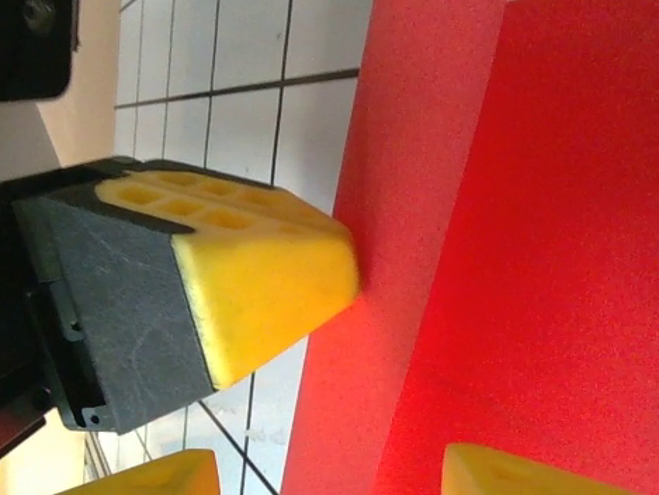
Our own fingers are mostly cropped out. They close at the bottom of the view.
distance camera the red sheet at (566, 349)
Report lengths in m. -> about 0.140 m
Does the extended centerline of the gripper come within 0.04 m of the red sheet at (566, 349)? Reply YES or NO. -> NO
